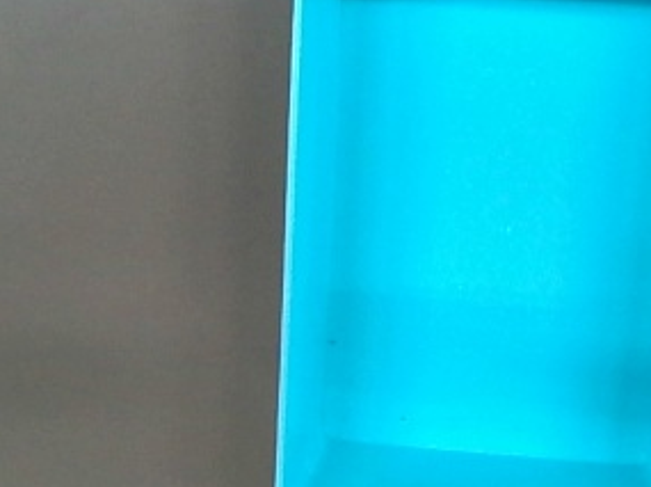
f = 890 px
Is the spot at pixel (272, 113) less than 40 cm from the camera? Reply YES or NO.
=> NO
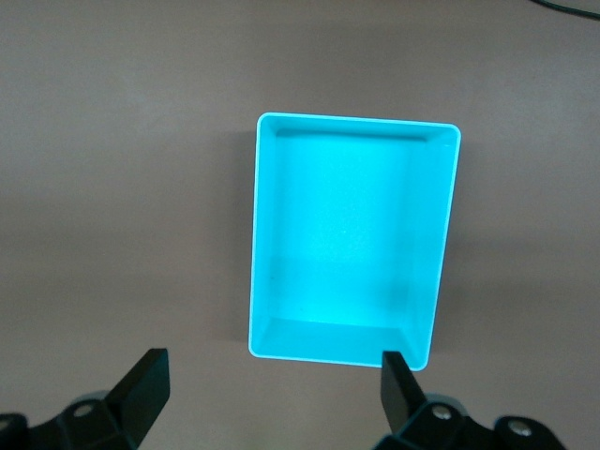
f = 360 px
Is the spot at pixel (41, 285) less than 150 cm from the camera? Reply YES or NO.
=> YES
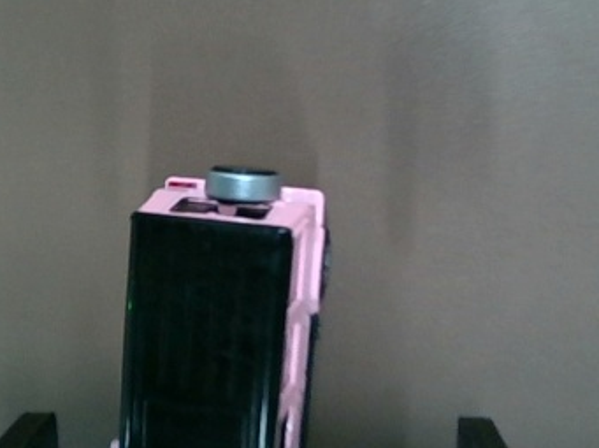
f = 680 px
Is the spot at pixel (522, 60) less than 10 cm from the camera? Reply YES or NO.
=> NO
